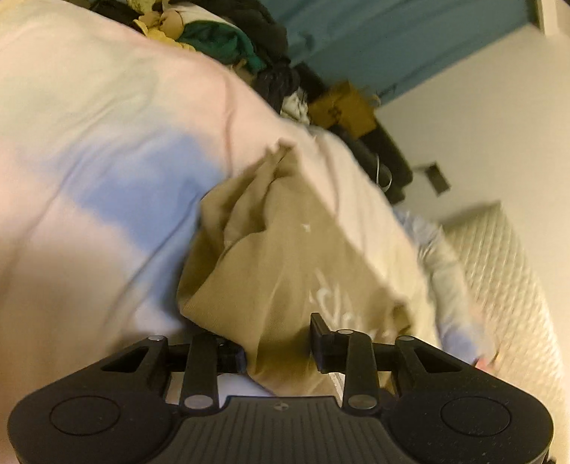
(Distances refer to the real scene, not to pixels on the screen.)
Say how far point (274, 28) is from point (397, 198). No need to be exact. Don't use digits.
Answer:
ninety-eight centimetres
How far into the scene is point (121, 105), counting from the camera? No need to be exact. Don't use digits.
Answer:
eighteen centimetres
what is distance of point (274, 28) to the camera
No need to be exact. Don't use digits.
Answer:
seventy-seven centimetres
